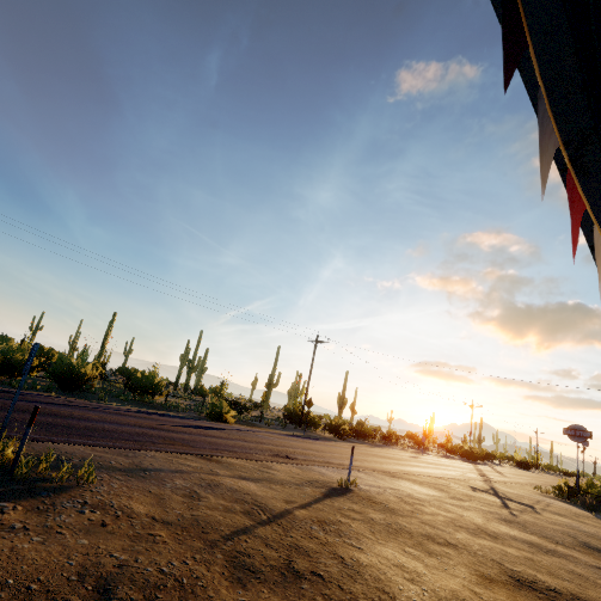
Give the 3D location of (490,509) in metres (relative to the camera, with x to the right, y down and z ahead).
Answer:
(6.26, 7.01, 13.67)

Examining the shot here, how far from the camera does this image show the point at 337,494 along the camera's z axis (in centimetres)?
973

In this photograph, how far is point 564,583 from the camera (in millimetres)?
7662

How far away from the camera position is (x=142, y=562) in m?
3.86

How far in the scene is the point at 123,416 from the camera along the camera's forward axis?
13562 millimetres

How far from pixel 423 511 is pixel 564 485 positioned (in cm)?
2286

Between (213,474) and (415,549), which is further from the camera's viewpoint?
(213,474)

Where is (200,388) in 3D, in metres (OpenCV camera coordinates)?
(-12.34, 10.68, 45.45)

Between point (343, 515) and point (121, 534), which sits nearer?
point (121, 534)

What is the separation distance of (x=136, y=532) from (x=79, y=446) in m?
4.03

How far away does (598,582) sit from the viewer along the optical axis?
865 centimetres

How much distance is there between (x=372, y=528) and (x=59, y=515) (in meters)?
5.53

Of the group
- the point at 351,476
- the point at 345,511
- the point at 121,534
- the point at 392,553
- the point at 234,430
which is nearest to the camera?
the point at 121,534

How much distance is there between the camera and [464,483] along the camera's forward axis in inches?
818

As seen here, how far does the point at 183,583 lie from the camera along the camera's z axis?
372 centimetres

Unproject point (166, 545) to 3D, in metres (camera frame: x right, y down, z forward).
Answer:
(-1.58, 2.85, 4.41)

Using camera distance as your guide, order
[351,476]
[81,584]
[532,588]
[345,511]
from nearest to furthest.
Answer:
[81,584]
[532,588]
[345,511]
[351,476]

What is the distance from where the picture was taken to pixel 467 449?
52.7m

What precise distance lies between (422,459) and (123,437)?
88.8 ft

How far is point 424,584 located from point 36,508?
516 centimetres

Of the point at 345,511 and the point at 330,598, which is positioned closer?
the point at 330,598

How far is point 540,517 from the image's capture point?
1492 centimetres

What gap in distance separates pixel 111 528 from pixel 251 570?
5.63ft
